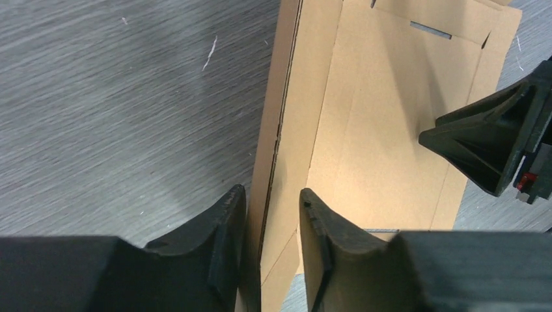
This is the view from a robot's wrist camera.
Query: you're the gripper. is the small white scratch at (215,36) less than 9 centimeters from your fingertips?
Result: No
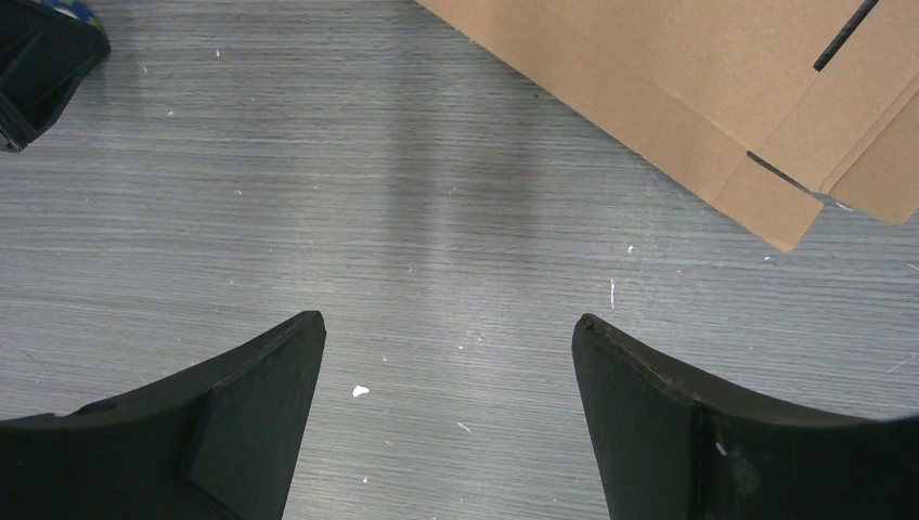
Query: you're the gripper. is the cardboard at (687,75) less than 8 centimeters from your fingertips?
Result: No
